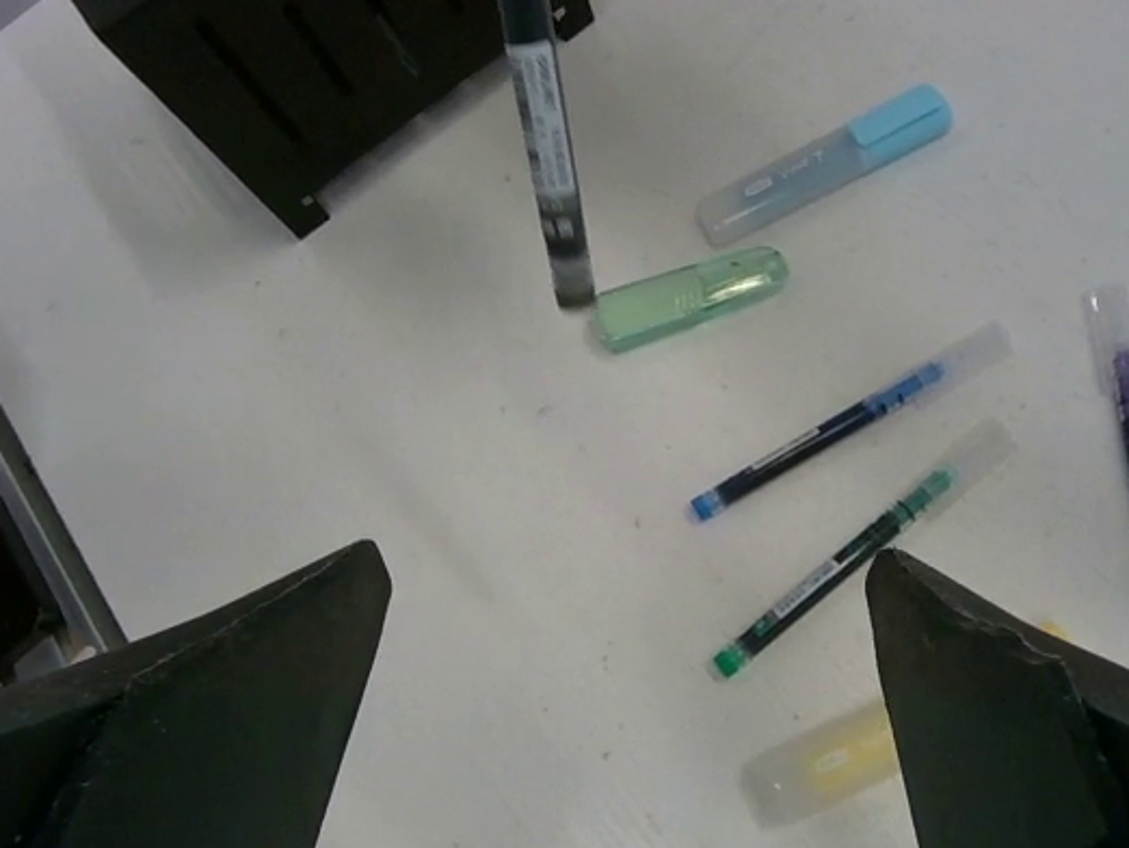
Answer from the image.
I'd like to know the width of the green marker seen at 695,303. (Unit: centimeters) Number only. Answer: 2.5
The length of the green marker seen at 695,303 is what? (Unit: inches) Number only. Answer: 3.3
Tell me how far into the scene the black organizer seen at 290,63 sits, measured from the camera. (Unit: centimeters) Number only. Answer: 35.2
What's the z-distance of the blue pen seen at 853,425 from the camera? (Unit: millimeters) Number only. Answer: 334
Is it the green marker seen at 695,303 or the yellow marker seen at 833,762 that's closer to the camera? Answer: yellow marker
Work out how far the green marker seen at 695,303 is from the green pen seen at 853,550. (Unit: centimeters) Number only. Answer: 12.3
